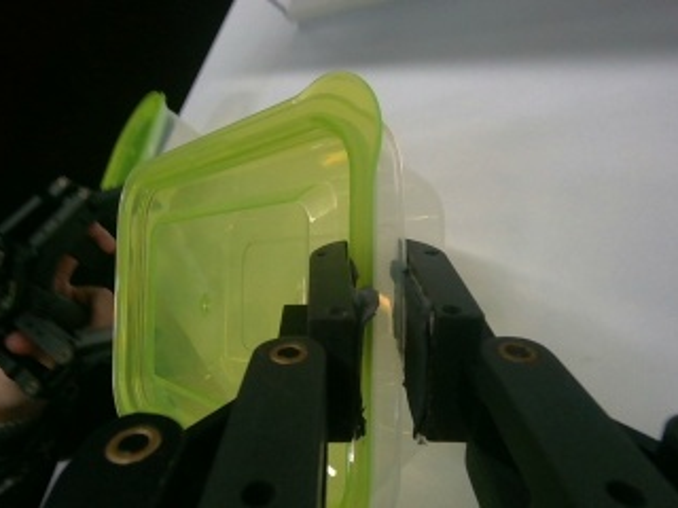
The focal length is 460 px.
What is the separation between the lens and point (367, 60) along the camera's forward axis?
273 millimetres

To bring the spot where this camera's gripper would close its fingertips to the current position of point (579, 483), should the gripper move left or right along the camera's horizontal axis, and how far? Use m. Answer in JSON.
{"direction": "right", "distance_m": 0.017}

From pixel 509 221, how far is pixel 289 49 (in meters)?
0.26

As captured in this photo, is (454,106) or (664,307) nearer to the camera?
(664,307)

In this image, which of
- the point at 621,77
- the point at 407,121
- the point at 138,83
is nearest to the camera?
the point at 621,77

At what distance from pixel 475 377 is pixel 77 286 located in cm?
30.6

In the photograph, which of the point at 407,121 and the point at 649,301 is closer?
the point at 649,301

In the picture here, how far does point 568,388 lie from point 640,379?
81 millimetres

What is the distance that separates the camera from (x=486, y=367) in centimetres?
7.0

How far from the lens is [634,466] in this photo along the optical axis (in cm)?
4.9

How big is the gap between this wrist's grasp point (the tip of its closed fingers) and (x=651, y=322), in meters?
0.08

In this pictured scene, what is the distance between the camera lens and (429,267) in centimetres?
9.6

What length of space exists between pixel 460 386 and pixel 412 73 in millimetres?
199

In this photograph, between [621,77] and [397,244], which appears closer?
[397,244]

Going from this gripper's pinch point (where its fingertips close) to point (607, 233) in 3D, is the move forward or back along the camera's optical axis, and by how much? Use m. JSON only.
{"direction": "forward", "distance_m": 0.030}

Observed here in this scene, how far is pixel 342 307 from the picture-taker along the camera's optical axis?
8.1cm

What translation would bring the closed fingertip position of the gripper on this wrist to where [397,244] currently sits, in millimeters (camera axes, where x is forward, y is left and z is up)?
(-4, -6, 9)

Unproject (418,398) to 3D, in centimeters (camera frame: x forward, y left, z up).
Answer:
(8.2, -1.4, -2.6)

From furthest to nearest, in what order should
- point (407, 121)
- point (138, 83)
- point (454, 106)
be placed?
point (138, 83) → point (407, 121) → point (454, 106)

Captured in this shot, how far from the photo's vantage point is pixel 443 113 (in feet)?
0.70

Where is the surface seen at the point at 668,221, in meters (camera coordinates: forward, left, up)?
(0.131, -0.094, 0.009)

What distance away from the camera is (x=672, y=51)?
146mm

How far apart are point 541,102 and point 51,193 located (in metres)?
0.29

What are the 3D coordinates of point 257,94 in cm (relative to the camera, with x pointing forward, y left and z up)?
(37.8, 6.7, 13.2)

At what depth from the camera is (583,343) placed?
13.8cm

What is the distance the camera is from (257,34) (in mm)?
425

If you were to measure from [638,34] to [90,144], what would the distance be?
114.4cm
